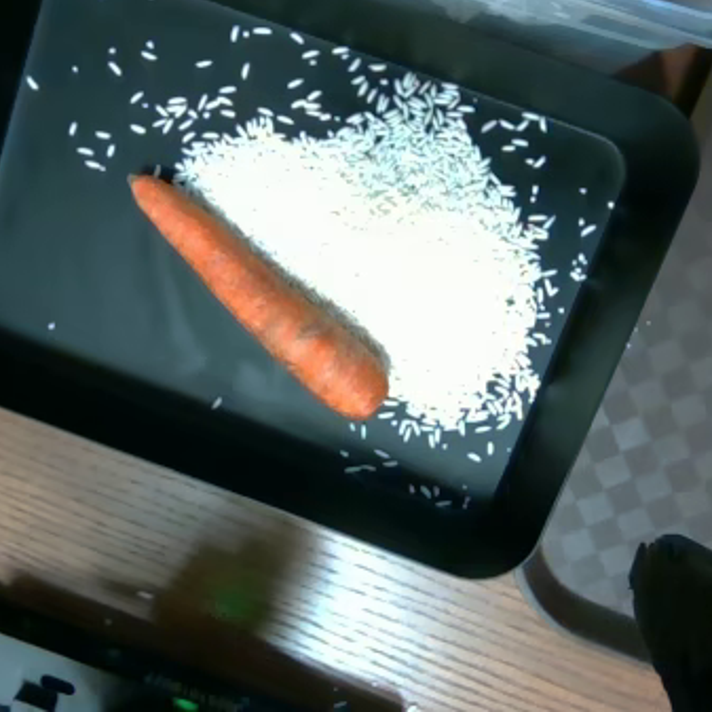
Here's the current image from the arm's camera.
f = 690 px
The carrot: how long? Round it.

Approx. 0.14 m

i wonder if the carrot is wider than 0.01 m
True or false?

True

